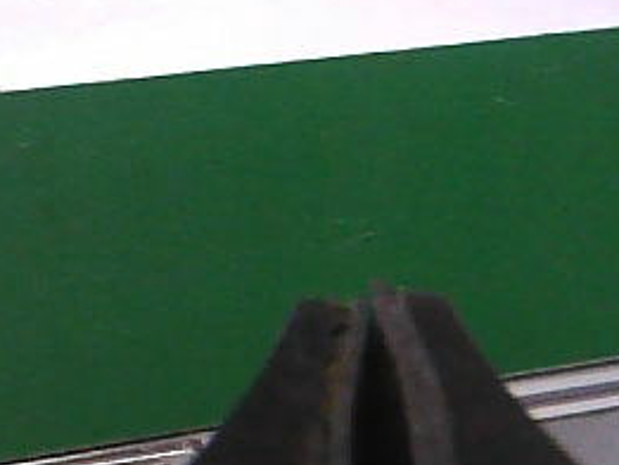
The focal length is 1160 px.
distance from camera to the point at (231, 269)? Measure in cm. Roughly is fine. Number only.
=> 36
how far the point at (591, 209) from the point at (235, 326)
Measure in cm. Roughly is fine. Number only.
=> 12
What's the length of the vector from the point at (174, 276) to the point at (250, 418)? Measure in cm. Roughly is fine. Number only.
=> 26
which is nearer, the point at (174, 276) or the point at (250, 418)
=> point at (250, 418)
